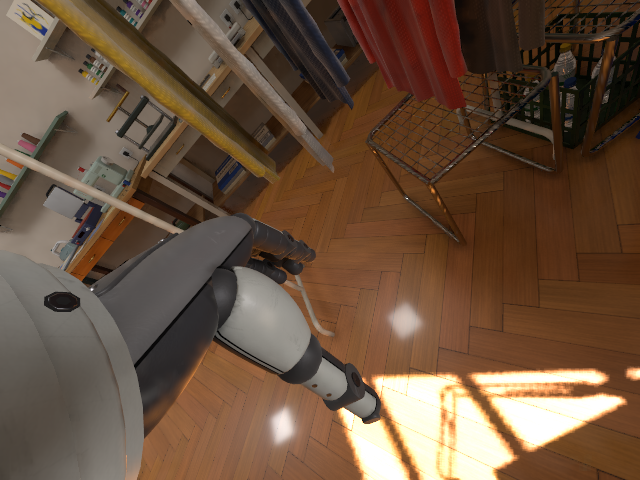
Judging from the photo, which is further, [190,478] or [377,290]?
[190,478]

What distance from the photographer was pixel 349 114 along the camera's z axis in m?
2.10

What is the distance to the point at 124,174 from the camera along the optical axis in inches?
83.89

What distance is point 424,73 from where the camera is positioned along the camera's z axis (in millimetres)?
770

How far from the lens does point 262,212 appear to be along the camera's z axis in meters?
2.27

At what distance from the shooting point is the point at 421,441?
0.86 metres

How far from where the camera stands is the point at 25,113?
1.98 meters

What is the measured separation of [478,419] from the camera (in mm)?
794

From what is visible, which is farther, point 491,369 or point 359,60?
point 359,60

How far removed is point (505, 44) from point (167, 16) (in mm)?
2421

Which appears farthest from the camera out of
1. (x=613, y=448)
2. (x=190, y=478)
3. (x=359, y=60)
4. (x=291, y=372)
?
(x=359, y=60)

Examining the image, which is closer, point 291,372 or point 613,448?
point 291,372

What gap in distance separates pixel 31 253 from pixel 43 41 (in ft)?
6.97

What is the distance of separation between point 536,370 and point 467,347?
0.19 metres

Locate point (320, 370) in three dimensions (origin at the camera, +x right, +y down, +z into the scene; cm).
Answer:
(0.0, 4.8, 9.2)

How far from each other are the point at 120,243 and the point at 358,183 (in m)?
2.89

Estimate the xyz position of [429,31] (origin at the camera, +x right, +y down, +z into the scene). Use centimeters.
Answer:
(26.9, -51.1, 61.1)

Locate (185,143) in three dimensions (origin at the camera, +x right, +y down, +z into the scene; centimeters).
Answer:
(-101.5, -72.8, 188.0)

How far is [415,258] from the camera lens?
116.6 centimetres

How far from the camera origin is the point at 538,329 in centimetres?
80.2

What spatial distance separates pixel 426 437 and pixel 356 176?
4.560 ft

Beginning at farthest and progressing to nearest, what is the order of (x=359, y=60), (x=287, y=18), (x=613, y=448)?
(x=359, y=60) > (x=613, y=448) > (x=287, y=18)

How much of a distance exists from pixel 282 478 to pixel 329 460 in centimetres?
26.7
